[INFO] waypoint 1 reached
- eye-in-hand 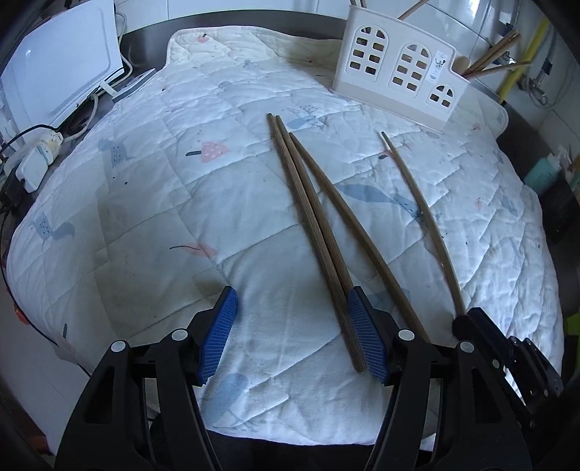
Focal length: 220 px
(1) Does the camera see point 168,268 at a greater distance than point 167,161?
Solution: no
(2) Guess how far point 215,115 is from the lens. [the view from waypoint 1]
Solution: around 8 inches
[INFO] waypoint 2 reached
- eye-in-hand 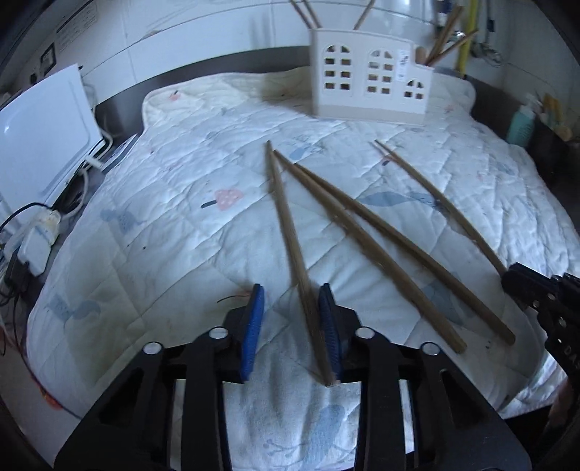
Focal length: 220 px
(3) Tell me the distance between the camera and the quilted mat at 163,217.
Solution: around 7 inches
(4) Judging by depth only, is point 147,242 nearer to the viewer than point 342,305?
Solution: no
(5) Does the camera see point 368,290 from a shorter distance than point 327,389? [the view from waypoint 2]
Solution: no
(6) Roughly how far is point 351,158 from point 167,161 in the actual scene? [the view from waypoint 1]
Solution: around 7 inches
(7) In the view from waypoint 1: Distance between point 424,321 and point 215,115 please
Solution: around 11 inches
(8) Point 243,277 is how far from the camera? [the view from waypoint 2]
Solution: around 5 inches
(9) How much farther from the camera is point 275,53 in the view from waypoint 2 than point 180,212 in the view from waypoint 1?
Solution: 7 inches
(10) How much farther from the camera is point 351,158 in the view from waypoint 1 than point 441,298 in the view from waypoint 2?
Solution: 3 inches
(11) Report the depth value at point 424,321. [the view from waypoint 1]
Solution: around 5 inches
